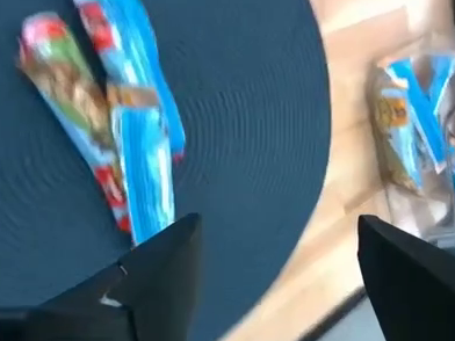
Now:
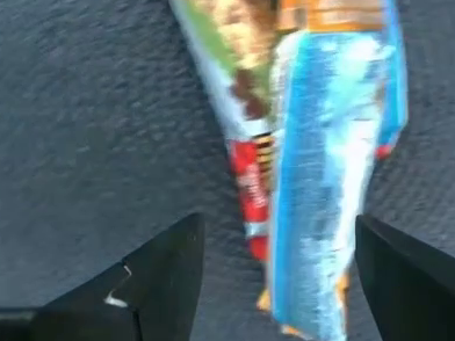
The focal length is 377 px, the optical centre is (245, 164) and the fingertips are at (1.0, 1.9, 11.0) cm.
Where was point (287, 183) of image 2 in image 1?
[134, 181]
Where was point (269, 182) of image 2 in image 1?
[122, 185]
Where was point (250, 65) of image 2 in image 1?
[98, 127]
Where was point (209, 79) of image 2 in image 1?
[80, 138]
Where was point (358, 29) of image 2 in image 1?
[148, 104]
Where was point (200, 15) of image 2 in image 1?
[65, 105]
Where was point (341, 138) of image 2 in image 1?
[154, 156]
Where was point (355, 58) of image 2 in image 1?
[151, 118]
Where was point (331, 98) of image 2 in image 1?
[144, 137]
